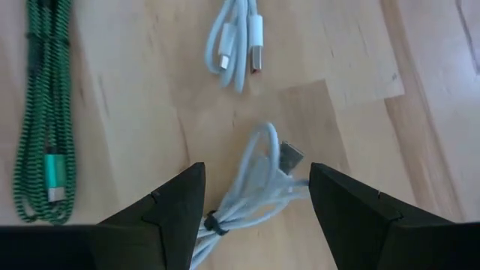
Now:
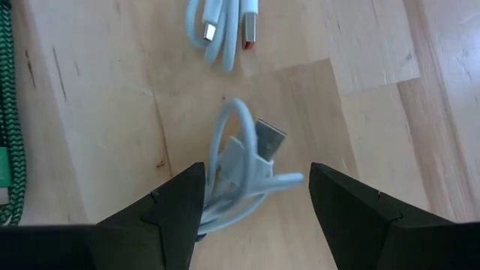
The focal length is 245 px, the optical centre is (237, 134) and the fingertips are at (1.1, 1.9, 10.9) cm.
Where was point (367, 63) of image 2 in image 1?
[357, 82]
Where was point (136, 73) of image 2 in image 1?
[163, 95]
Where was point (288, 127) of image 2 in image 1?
[290, 137]
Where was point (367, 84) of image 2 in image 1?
[358, 100]
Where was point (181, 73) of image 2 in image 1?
[200, 94]
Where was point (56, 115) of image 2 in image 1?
[101, 130]
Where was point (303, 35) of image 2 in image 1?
[301, 61]
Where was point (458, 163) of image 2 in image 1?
[442, 169]
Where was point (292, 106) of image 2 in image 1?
[293, 120]
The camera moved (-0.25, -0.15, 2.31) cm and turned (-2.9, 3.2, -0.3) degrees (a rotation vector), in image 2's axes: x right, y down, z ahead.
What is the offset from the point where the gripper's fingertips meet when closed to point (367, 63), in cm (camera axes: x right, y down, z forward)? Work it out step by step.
Same point in image 1: (357, 82)
Lens distortion: small
Without the rotation = (357, 82) rotated by (2.9, -3.2, 0.3) degrees = (342, 71)
Parallax in x = 342 - 367 = -25 px
Pixels from centre = 342 - 237 = 105 px
Depth = (focal length * move right - pixels from centre * move ahead) / parallax = (245 * (-0.25) - 105 * 2.31) / (-25) = (-61.25 - 242.55) / (-25) = -303.8 / (-25) = 12.2 cm
Right of the camera = (x - centre x) * depth / focal length = (367 - 237) * 12.2 / 245 = 6.5 cm
Down from the camera = (y - centre y) * depth / focal length = (63 - 134) * 12.2 / 245 = -3.5 cm
Offset = (right, down, depth) - fingertips = (6.5, -3.5, 12.2) - (1.1, 1.9, 10.9) = (5.4, -5.4, 1.3) cm
Between the fingers? no
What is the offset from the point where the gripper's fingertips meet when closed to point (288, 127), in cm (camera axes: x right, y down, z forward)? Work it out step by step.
Same point in image 1: (290, 137)
Lens distortion: small
Without the rotation = (290, 137) rotated by (2.9, -3.2, 0.3) degrees = (276, 125)
Parallax in x = 276 - 288 = -12 px
Pixels from centre = 276 - 237 = 39 px
Depth = (focal length * move right - pixels from centre * move ahead) / parallax = (245 * (-0.25) - 39 * 2.31) / (-12) = (-61.25 - 90.09) / (-12) = -151.34 / (-12) = 12.6 cm
Right of the camera = (x - centre x) * depth / focal length = (288 - 237) * 12.6 / 245 = 2.6 cm
Down from the camera = (y - centre y) * depth / focal length = (127 - 134) * 12.6 / 245 = -0.4 cm
Offset = (right, down, depth) - fingertips = (2.6, -0.4, 12.6) - (1.1, 1.9, 10.9) = (1.5, -2.3, 1.7) cm
Between the fingers? no
